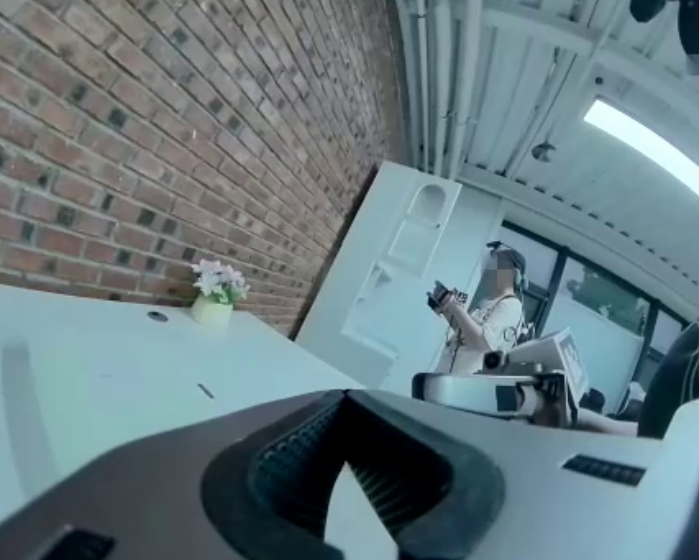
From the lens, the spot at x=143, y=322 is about 0.497 m away.
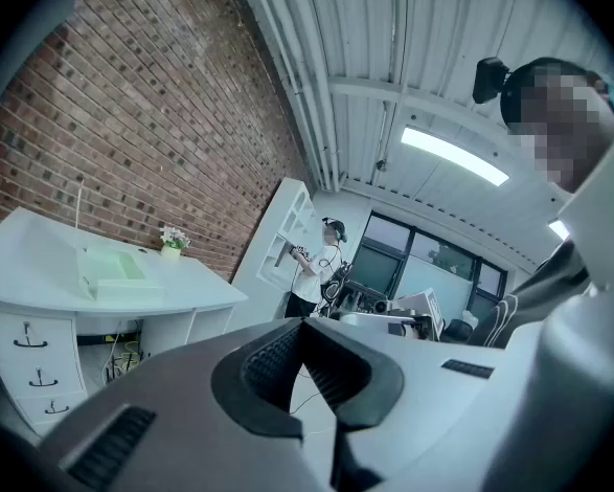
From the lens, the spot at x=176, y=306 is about 0.477 m away.
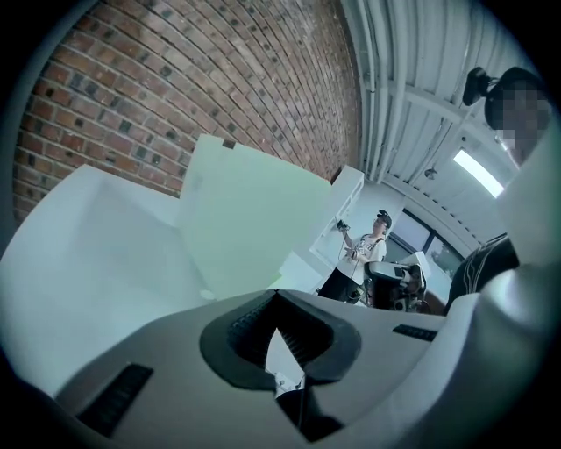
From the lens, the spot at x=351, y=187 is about 1.420 m away.
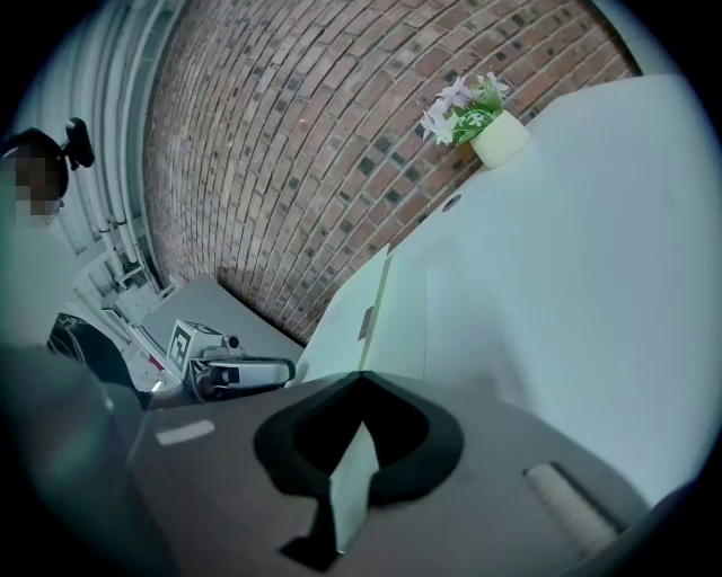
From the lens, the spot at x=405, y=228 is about 0.509 m away.
